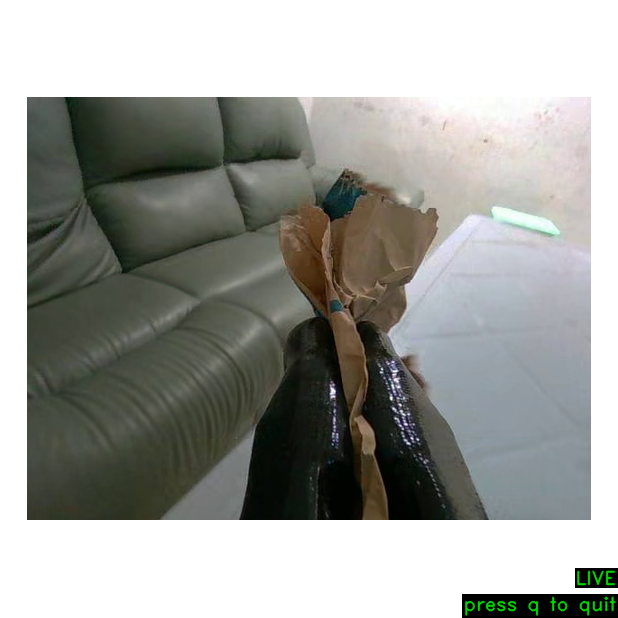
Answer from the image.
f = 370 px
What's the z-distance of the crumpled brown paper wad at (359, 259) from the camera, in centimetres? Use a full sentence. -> Measured from the camera, the crumpled brown paper wad at (359, 259) is 10.3 centimeters away.
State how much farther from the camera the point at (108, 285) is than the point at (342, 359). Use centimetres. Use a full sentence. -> The point at (108, 285) is farther from the camera than the point at (342, 359) by 87.4 centimeters.
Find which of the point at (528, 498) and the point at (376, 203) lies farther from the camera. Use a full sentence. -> Of the point at (528, 498) and the point at (376, 203), the one sitting further away is the point at (528, 498).
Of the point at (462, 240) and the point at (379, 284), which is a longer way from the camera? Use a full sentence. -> Measured from the camera, the farther of the point at (462, 240) and the point at (379, 284) is the point at (462, 240).
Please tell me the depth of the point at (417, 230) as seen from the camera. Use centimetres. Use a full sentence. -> The point at (417, 230) appears at a camera distance of 11.0 centimeters.
